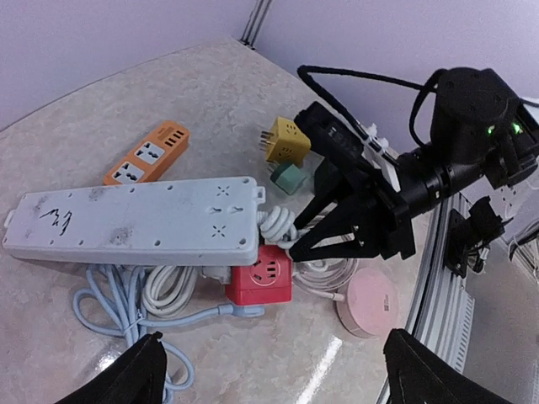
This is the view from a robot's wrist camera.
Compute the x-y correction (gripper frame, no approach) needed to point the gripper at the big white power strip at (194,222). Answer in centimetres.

6.4 centimetres to the left / 3.5 centimetres down.

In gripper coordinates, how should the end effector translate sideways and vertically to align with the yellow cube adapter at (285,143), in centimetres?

2.5 centimetres to the right / 3.8 centimetres down.

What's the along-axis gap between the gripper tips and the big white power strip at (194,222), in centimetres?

14.9 centimetres.

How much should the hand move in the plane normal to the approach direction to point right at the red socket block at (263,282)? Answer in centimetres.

0.7 centimetres to the left / 9.5 centimetres down.

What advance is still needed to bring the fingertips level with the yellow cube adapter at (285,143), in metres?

0.415 metres.

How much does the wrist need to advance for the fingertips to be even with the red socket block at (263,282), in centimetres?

14.4 centimetres.

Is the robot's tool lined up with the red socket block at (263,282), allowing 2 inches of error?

No.

